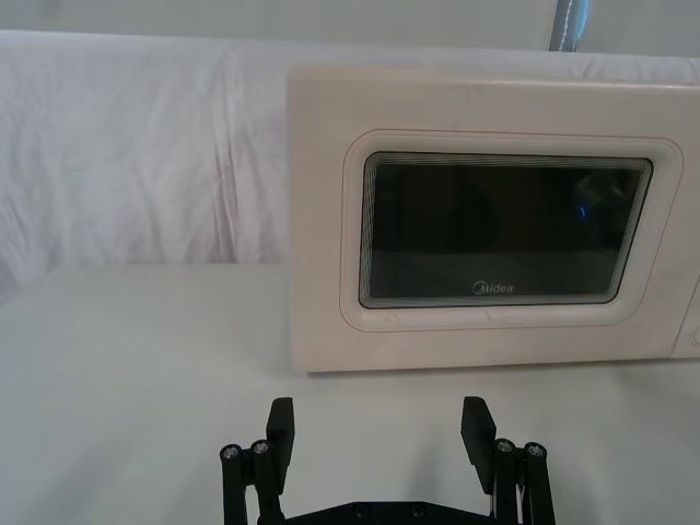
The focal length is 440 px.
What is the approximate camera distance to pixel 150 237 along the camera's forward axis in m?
0.659

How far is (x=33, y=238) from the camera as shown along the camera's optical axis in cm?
63.7

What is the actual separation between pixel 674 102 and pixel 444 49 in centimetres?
38.2

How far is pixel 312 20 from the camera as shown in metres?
0.807

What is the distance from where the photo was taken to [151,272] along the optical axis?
0.587 m

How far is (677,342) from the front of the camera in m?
0.402

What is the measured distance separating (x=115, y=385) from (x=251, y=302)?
178mm

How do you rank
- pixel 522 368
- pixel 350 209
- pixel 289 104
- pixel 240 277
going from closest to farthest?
pixel 289 104, pixel 350 209, pixel 522 368, pixel 240 277

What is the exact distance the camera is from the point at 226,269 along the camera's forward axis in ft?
1.996

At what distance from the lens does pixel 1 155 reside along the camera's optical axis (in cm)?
59.5

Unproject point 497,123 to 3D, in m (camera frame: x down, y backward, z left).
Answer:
(-0.097, -0.299, -0.100)

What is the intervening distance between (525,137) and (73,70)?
1.933 feet

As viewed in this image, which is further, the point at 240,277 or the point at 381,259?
the point at 240,277

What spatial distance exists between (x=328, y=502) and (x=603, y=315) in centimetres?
28.1

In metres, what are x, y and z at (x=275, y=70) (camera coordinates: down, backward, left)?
(-0.270, -0.602, 0.109)

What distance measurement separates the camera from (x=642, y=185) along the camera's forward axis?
337 millimetres

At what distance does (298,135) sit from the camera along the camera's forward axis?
0.284 metres

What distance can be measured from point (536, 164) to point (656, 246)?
0.450ft

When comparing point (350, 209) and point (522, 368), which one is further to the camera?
point (522, 368)

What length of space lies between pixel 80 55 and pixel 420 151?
529 millimetres

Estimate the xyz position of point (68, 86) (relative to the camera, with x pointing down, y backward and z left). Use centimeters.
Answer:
(-23.9, -58.0, 38.4)

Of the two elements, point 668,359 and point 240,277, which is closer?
point 668,359

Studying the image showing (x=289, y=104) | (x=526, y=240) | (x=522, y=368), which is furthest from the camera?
(x=522, y=368)
